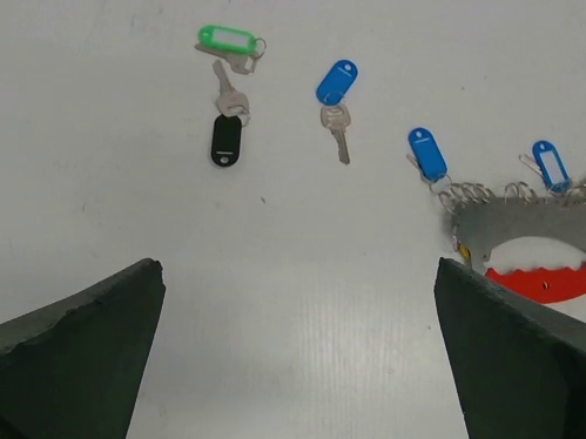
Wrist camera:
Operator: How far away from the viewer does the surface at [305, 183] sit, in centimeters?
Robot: 37cm
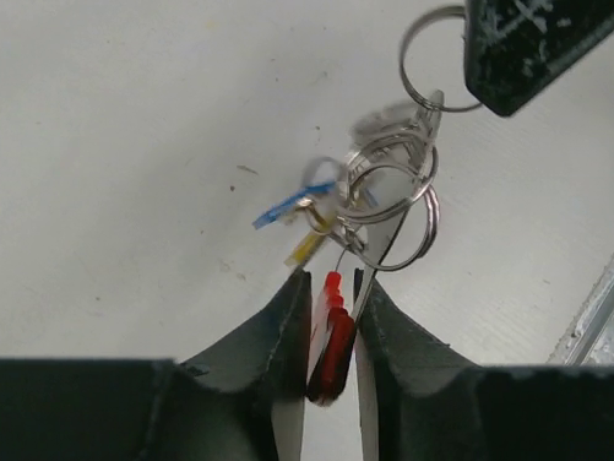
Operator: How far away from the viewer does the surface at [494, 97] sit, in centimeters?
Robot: 10cm
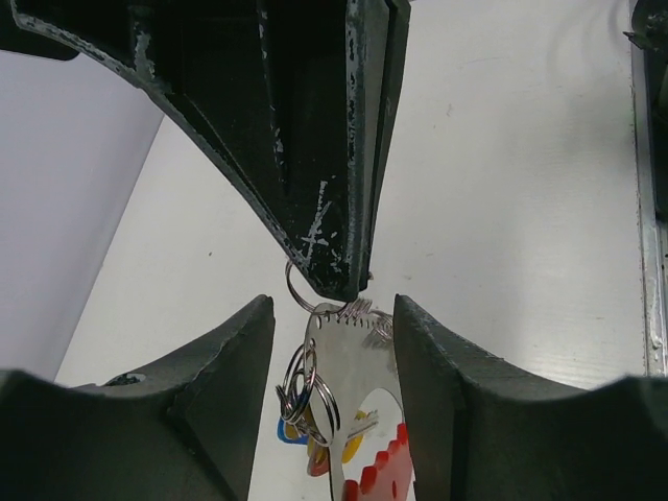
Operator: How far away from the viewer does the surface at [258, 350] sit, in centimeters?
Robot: 11cm
